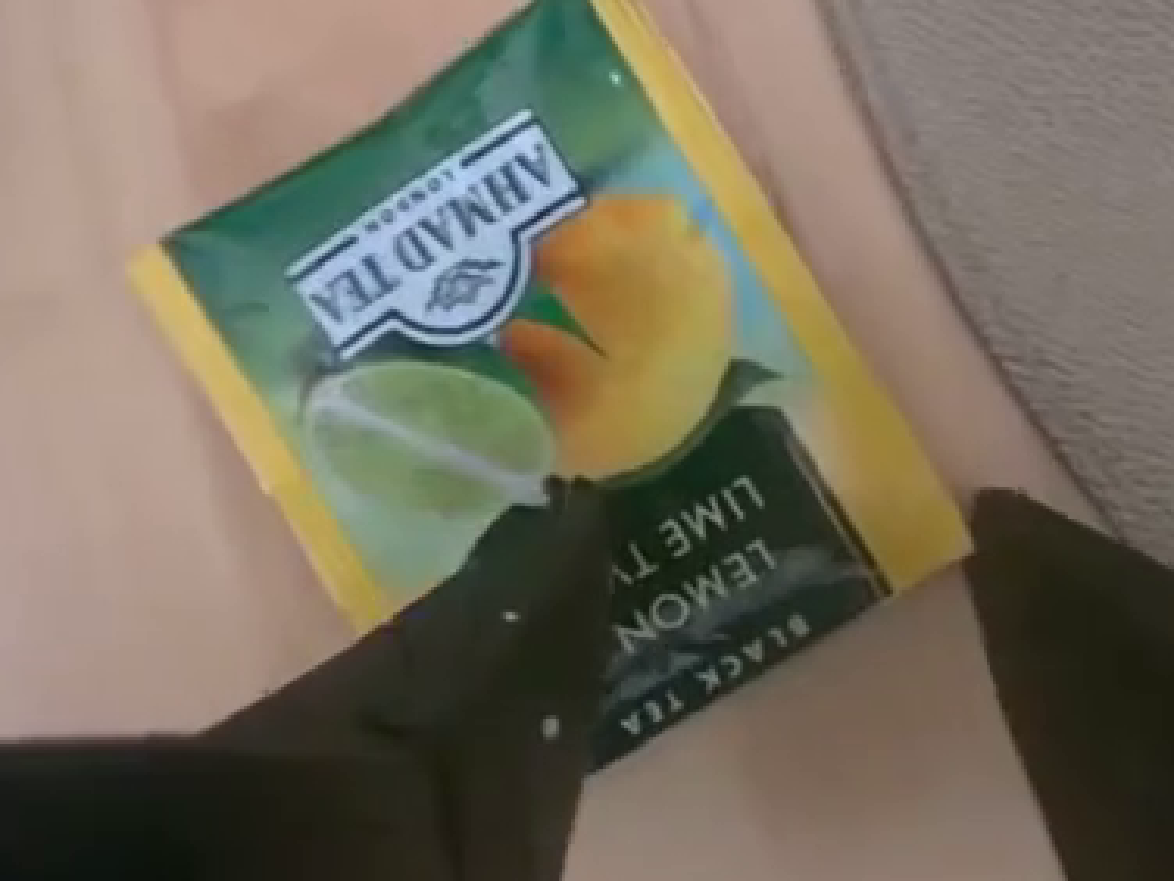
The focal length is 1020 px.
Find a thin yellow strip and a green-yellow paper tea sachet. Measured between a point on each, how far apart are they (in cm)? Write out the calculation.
Thin yellow strip: at (151, 273), depth ≈ 11.5 cm
Green-yellow paper tea sachet: at (501, 307), depth ≈ 11.0 cm
Gap in the image plane ≈ 4.1 cm
Depth gap = 11.5 − 11.0 = 0.5 cm
Total distance = √(gap in the image plane² + depth gap²) = √(4.1² + 0.5²) = 4.1 cm
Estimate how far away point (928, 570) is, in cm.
10.9
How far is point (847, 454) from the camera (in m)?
0.109
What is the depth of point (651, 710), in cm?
11.0
